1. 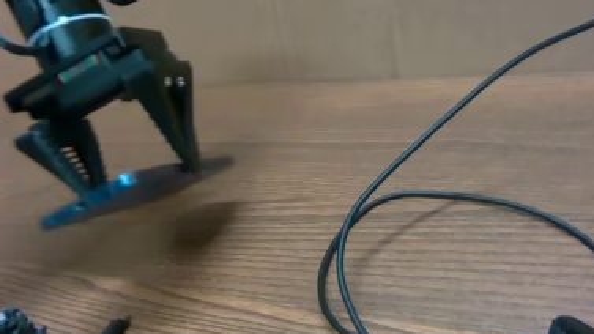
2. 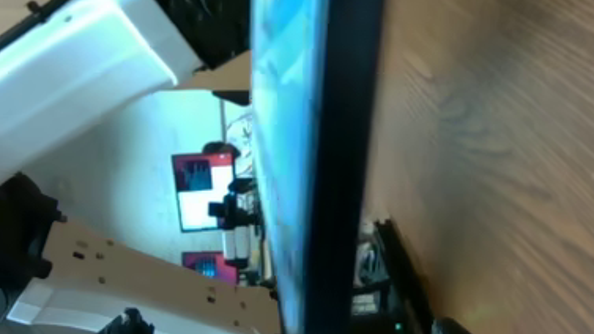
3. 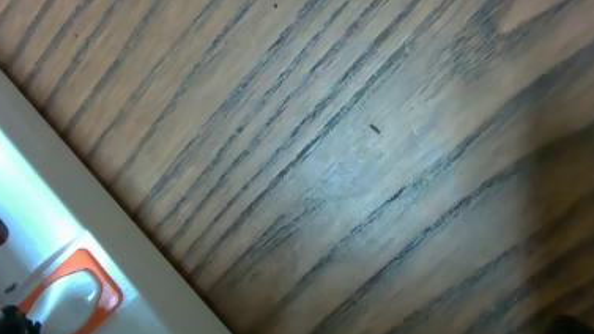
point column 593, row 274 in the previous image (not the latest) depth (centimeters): 26.0
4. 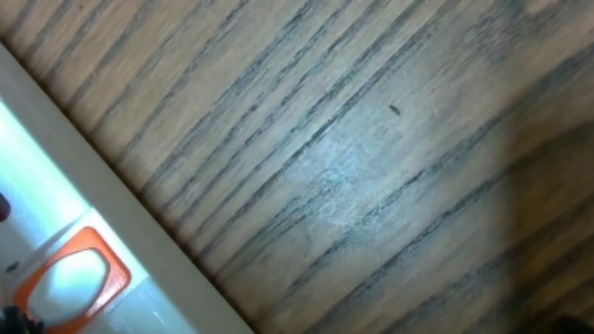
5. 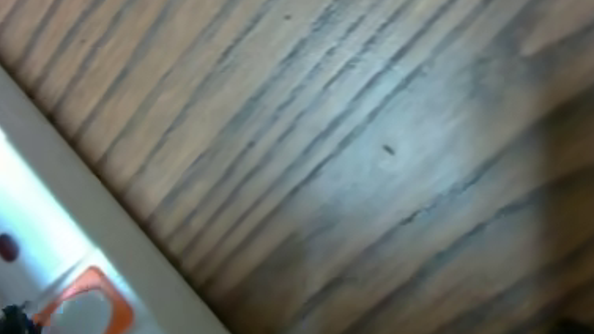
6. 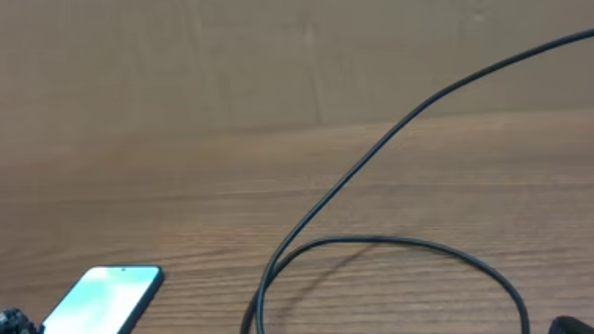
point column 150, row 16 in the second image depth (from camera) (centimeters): 24.0
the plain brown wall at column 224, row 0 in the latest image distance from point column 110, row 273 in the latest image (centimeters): 35.1
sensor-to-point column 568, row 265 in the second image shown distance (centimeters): 28.0
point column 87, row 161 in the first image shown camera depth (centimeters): 37.6
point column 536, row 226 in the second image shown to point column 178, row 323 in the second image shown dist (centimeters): 25.6
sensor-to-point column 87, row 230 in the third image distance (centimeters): 11.2
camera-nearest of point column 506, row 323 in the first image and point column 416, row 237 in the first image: point column 506, row 323 in the first image
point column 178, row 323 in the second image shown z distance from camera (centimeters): 38.2
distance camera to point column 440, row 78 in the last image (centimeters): 59.1
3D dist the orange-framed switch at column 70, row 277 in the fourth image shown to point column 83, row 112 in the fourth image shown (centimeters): 4.5
